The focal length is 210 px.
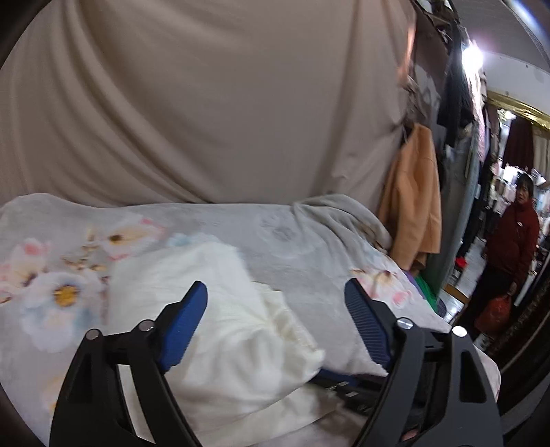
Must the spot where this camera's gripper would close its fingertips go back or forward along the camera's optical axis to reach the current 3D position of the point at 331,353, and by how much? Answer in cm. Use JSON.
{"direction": "forward", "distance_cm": 18.1}

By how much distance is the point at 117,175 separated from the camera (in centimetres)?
42.5

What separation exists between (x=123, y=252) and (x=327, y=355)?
450 mm

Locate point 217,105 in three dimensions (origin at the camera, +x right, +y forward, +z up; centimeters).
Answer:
(-13.4, 42.8, 27.6)

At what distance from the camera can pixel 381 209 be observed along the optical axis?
2.429 ft

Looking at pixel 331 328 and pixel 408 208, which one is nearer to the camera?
pixel 331 328

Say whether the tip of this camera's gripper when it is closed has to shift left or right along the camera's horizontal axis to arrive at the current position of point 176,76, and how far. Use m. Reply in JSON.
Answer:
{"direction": "left", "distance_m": 0.211}

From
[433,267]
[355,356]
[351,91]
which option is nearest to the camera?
[355,356]

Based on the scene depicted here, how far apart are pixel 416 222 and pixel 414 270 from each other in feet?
0.86

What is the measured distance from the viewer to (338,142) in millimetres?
619

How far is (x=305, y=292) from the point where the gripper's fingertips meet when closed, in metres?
0.34

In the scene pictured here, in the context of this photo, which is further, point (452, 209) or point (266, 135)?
point (452, 209)

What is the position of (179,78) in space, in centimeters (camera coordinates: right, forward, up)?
(-20.7, 34.6, 31.5)

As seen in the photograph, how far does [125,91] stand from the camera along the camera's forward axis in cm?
31.1

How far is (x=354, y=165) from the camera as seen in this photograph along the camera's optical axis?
65.3cm

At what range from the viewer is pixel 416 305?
17.98 inches

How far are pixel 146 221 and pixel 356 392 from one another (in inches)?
21.67

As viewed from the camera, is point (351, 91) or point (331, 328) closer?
point (331, 328)

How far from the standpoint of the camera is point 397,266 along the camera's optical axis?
59.6 cm

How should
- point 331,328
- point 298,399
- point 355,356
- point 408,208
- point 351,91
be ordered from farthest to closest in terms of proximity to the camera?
point 408,208, point 351,91, point 331,328, point 355,356, point 298,399

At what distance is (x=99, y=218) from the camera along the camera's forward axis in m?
0.43

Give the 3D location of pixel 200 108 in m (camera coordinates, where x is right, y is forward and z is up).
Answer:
(-0.170, 0.414, 0.266)

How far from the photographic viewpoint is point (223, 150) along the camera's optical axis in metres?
0.51

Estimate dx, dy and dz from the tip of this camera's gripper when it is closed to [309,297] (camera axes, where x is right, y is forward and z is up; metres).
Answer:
(0.076, 0.305, -0.123)

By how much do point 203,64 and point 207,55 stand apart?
0.95 inches

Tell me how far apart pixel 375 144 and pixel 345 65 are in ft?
1.00

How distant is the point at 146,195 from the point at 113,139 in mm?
189
